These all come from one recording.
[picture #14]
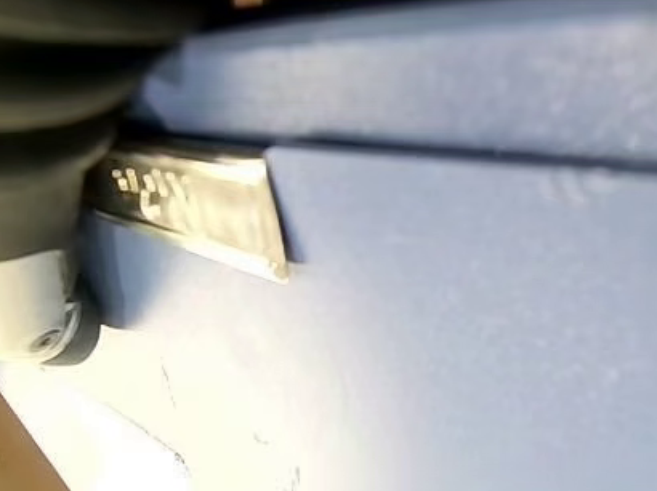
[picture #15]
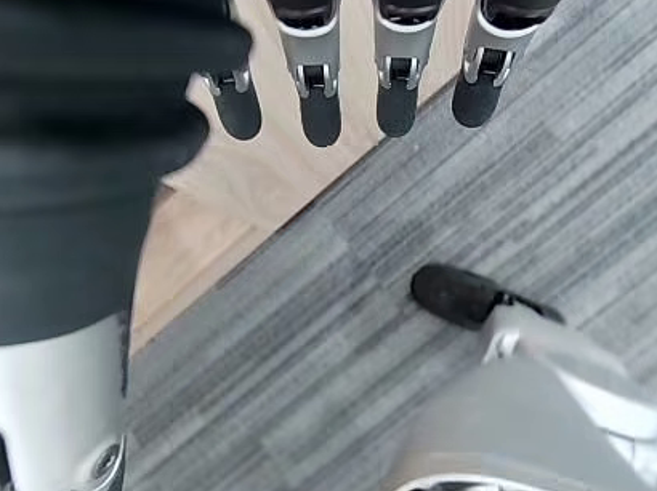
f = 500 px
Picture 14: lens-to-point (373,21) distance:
8.3 centimetres
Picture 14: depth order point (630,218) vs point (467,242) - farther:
point (467,242)
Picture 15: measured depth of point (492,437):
24.6 centimetres
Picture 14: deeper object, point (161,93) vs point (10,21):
point (161,93)
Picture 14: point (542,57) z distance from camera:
7.1 centimetres
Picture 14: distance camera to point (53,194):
9.5 centimetres
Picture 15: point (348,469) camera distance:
63.2 centimetres
